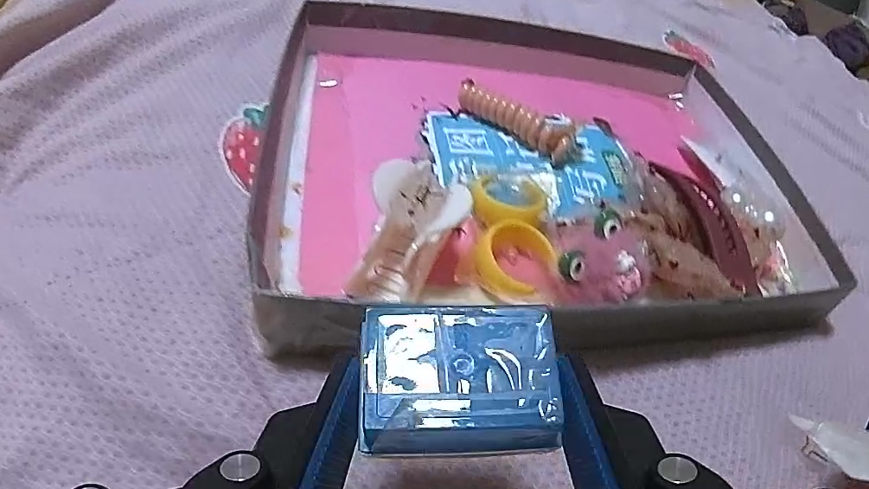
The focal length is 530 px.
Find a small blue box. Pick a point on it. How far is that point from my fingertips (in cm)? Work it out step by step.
Where the fingertips would meet: pixel (454, 379), depth ≈ 13.1 cm
Small blue box: pixel (449, 381), depth ≈ 10.5 cm
Forward = object depth − fingertip depth = 10.5 − 13.1 = -2.6 cm
Right of the fingertips ≈ -0.1 cm
Down from the fingertips ≈ -0.6 cm
Straight-line distance = √(forward² + right² + down²) = √((-2.6)² + (-0.1)² + (-0.6)²) = 2.7 cm
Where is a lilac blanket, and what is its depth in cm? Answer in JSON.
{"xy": [16, 318], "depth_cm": 15.9}
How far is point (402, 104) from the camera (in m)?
0.310
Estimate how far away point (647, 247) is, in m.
0.219
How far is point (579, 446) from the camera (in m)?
0.094
